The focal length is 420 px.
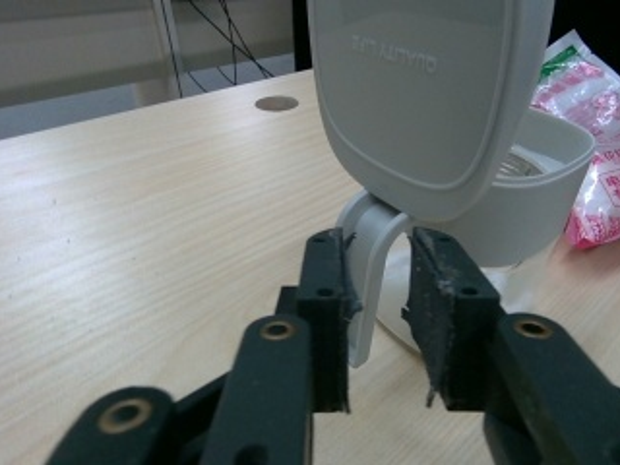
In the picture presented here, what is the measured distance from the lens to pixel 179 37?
5.118 feet

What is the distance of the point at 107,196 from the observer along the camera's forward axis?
326mm

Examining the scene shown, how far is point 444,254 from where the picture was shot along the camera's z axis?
0.090 metres

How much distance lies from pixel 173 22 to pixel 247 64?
1.108 feet

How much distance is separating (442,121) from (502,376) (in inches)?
2.61

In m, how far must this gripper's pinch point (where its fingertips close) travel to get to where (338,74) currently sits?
0.064

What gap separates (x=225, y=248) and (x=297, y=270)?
2.02 inches

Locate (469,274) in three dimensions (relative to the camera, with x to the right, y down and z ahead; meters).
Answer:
(0.032, 0.008, 0.081)

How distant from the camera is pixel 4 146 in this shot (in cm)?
40.2

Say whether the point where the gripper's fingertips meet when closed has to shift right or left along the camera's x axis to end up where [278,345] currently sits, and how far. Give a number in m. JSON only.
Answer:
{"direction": "left", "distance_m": 0.024}

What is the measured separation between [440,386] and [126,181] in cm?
32.4

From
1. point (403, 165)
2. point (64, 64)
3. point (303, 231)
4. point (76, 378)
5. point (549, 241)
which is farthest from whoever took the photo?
point (64, 64)

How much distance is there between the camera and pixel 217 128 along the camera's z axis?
0.425 metres

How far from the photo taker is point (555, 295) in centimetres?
22.9

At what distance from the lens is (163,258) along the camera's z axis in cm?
26.7

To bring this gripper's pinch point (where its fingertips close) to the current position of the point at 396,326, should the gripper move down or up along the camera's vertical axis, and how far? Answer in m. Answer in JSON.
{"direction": "down", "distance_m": 0.040}

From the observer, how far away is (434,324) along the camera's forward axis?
3.22 inches

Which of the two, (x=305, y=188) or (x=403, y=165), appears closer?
(x=403, y=165)

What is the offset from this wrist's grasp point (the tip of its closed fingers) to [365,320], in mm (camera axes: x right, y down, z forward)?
(2, 25, 43)

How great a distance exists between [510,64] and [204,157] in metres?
0.319

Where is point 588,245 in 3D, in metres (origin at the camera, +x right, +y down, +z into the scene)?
(0.170, 0.008, 0.242)

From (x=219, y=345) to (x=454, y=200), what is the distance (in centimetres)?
14.4

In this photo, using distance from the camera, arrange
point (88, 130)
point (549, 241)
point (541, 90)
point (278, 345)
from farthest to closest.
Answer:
point (88, 130)
point (541, 90)
point (549, 241)
point (278, 345)

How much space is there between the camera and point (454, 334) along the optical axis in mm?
75

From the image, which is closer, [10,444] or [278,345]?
[278,345]

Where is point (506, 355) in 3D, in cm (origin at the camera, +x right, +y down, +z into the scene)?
(3.1, 2.0, 6.4)

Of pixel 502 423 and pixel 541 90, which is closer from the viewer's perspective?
pixel 502 423
